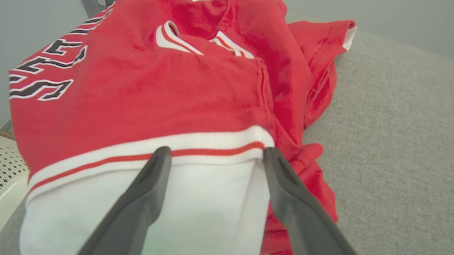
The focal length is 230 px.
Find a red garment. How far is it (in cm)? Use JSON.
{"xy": [171, 56], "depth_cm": 14.3}
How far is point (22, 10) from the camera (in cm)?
48.0
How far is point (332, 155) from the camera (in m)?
0.179
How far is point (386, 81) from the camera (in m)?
0.227
